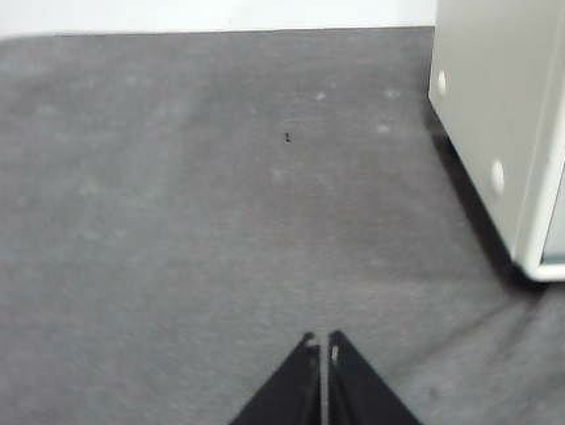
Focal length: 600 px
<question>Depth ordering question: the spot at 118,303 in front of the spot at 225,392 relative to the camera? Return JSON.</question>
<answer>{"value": false}</answer>
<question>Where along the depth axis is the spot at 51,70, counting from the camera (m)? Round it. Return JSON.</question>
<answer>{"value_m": 0.62}</answer>
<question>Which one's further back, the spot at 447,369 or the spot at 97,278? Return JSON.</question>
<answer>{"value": "spot at 97,278"}</answer>
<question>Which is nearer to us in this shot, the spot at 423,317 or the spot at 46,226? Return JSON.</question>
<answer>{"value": "spot at 423,317"}</answer>
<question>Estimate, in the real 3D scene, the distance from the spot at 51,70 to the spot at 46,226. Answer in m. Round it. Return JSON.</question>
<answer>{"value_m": 0.30}</answer>
